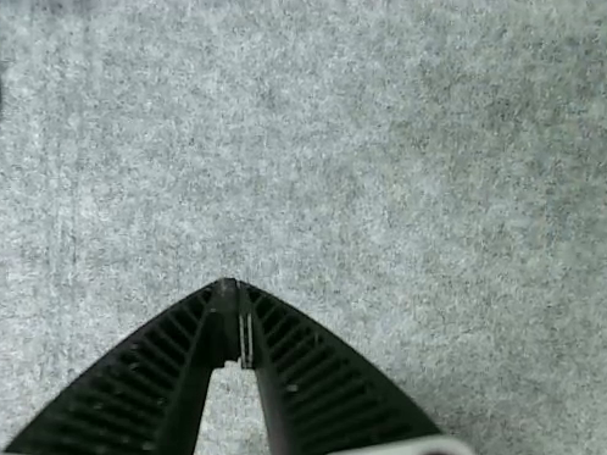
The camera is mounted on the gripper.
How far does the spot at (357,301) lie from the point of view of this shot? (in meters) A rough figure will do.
0.25 m
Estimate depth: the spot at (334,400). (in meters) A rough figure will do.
0.09 m
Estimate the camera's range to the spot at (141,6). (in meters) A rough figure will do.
0.22 m
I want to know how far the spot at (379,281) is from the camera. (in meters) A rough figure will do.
0.25 m
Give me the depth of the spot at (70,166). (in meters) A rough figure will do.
0.23 m
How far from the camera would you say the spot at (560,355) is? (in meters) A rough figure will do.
0.26 m
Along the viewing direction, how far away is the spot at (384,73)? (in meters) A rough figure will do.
0.23 m
